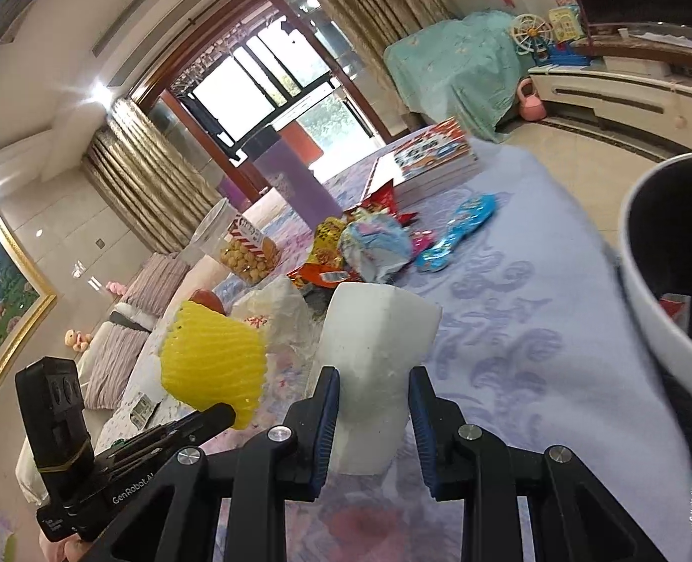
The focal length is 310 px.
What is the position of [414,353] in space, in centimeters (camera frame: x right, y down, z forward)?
(2.9, 3.1, 12.7)

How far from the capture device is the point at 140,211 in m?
2.53

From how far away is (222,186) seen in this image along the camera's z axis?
2769mm

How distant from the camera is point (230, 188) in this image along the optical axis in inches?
109.89

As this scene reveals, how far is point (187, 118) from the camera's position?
7.668 feet

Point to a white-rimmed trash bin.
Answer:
(663,333)

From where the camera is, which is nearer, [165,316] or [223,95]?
[165,316]

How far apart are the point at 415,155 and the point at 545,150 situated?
1221mm

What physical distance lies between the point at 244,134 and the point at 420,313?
412.1 centimetres

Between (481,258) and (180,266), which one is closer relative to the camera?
(481,258)

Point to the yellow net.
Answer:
(212,358)

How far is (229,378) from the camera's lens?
7.09 inches

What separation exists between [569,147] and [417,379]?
152.4 cm

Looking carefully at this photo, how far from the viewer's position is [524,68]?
1228 millimetres

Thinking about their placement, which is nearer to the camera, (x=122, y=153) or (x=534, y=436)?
(x=534, y=436)

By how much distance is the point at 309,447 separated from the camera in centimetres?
7.5

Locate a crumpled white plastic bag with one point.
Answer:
[279,313]

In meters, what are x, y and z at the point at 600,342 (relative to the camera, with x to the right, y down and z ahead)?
(0.135, 0.032, 0.119)

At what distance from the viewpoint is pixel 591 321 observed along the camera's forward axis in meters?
0.13

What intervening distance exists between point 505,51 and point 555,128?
0.55 meters

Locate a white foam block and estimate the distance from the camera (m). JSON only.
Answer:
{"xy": [377, 348], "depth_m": 0.122}
